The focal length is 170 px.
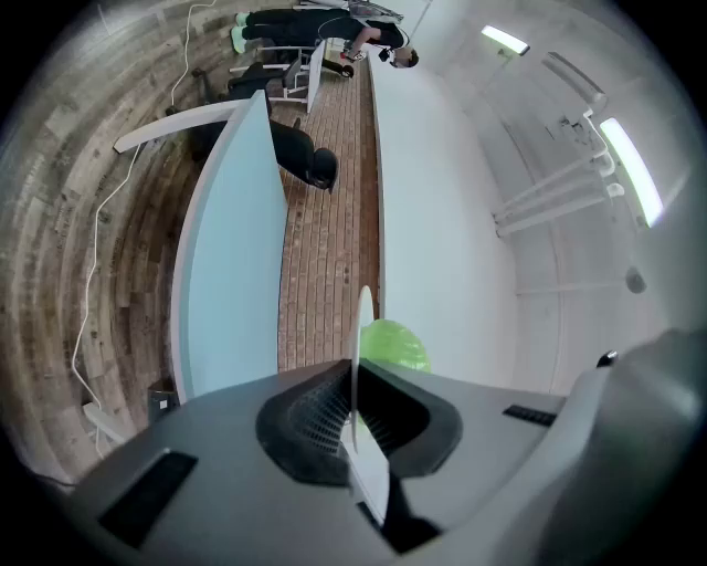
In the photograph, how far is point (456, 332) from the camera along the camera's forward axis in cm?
111.1

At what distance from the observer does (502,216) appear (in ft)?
4.374

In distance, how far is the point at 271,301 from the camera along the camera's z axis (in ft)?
2.669

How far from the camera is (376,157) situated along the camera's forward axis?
50.63 inches

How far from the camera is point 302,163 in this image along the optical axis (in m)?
0.758

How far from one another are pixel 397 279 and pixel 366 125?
160.4 cm

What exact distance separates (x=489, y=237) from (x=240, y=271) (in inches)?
76.75

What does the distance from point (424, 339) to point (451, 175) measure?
1.516m

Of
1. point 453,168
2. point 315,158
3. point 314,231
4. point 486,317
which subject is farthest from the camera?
point 453,168

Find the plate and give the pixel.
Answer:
[362, 315]

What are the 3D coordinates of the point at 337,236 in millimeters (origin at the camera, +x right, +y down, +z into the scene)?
(-107, -305, 1120)

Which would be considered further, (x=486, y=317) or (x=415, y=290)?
(x=486, y=317)

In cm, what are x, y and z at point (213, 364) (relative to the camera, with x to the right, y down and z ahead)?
(-31.4, 19.0, 28.5)

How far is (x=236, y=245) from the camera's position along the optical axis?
0.415m

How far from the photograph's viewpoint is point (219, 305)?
0.336 metres

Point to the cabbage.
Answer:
(394,345)

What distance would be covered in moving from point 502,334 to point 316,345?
170.0 centimetres

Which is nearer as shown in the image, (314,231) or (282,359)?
(282,359)

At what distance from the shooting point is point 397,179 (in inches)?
44.84
